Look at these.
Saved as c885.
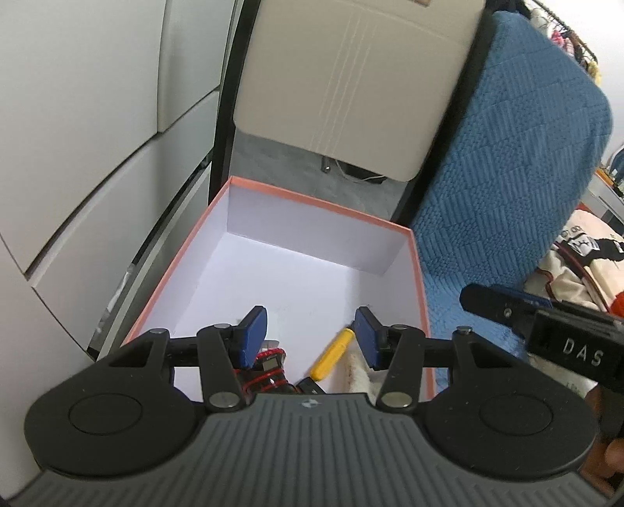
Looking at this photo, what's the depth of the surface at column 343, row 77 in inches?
The surface at column 343, row 77 sits about 14 inches away.
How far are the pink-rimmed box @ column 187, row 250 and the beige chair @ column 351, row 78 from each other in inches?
My estimate is 12 inches.
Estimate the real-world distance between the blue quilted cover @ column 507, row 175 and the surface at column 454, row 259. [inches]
roughly 8 inches
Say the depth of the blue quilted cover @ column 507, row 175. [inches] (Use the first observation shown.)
That's 16 inches.
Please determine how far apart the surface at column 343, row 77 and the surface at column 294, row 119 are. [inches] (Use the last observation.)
About 4 inches.
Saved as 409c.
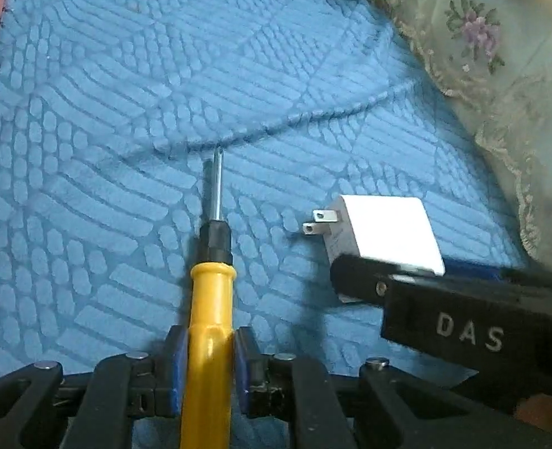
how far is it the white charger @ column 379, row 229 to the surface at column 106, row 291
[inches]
That's roughly 5 inches.
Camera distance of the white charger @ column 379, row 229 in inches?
The depth is 8 inches.
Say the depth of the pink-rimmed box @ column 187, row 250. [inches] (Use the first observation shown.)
Close to 13 inches.
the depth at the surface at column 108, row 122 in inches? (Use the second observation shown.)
Roughly 9 inches.
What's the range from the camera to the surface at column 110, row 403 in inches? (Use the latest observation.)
About 3 inches from the camera.
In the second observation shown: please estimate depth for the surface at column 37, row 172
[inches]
Roughly 8 inches from the viewpoint.
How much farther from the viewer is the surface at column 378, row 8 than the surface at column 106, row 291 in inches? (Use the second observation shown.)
About 8 inches.
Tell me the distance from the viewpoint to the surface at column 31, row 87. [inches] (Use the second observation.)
8 inches, roughly.
